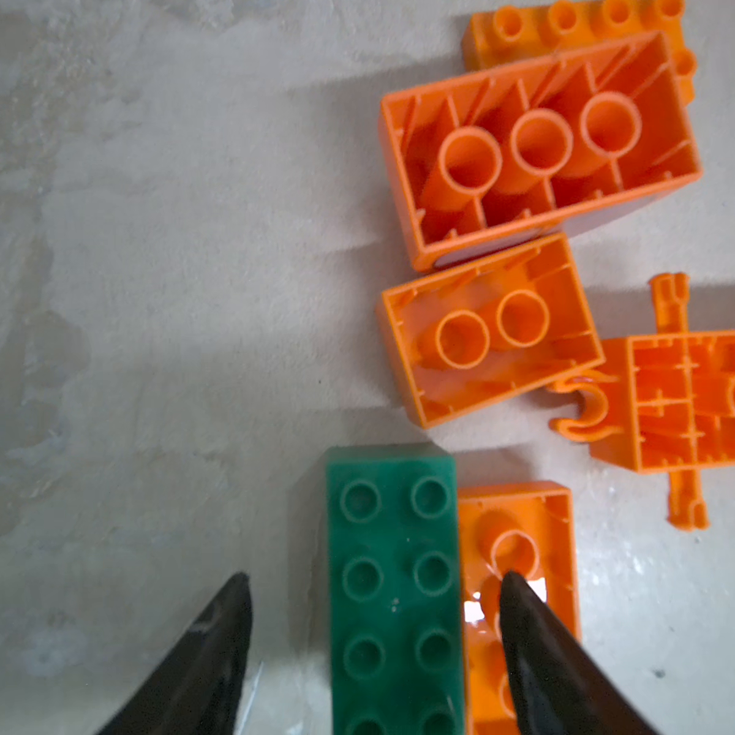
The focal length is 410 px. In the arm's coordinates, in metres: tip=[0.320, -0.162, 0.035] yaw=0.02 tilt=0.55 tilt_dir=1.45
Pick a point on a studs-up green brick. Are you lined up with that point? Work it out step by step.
Studs-up green brick: at (394, 580)
Where the gripper would land: (370, 592)
Offset right in the picture: about 0.006 m
Offset up in the picture: about 0.003 m
Picture right, in the arm's axes = (cos(yaw), sin(yaw)) = (cos(0.02), sin(0.02)) = (1.000, 0.020)
Picture up, in the arm's axes = (-sin(yaw), cos(yaw)) = (-0.020, 1.000)
Move = offset right * picture right + offset up * picture up = 0.006 * (1.000, 0.020) + 0.003 * (-0.020, 1.000) = (0.006, 0.003) m
New position = tip + move = (0.320, -0.162) + (0.006, 0.003) = (0.326, -0.159) m
Length of the move = sqrt(0.006^2 + 0.003^2) = 0.007 m
Lined up (within 0.02 m)? 0.007 < 0.02, so yes
